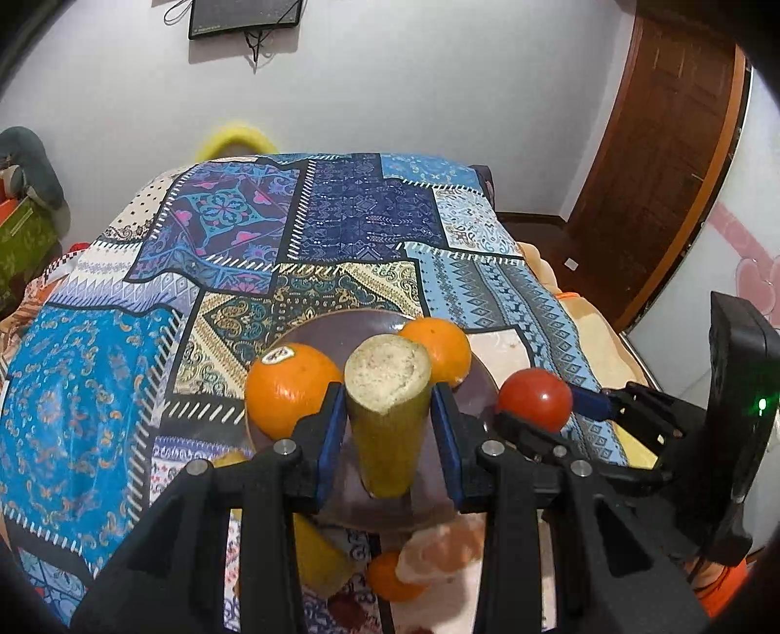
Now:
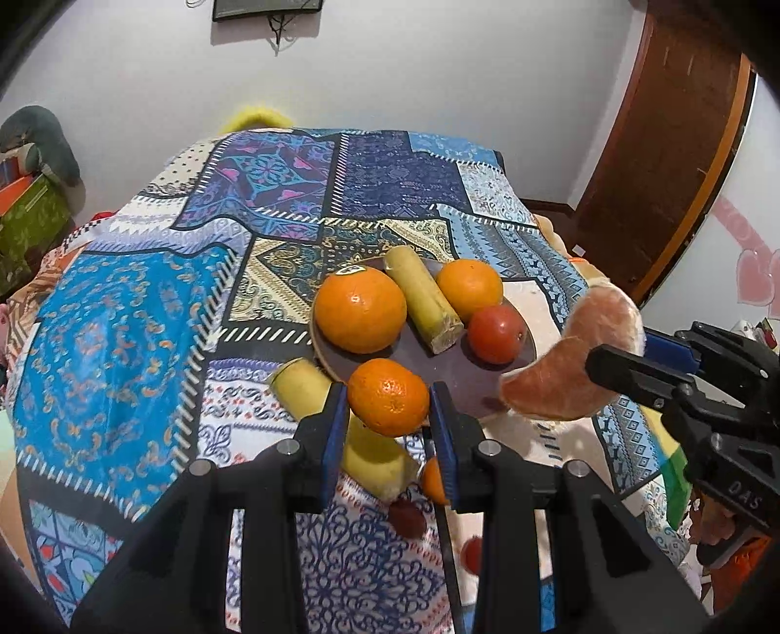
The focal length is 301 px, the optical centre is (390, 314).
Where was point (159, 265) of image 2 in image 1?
[108, 327]
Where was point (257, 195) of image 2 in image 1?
[209, 240]
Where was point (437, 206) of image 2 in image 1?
[404, 245]
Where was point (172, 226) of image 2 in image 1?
[125, 277]
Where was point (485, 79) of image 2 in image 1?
[471, 90]
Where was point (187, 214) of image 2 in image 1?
[140, 264]
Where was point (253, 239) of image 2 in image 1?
[201, 294]
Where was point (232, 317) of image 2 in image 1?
[176, 389]
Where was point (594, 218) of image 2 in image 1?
[587, 229]
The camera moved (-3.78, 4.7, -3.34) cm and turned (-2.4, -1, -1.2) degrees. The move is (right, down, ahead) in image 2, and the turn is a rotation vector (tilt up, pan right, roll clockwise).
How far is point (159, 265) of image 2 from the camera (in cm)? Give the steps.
In image 1: (108, 327)
Lens distortion: too large to triangulate
Depth ≈ 22.8 cm
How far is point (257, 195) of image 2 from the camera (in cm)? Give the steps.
In image 1: (209, 240)
Lens distortion: too large to triangulate
Depth ≈ 33.6 cm
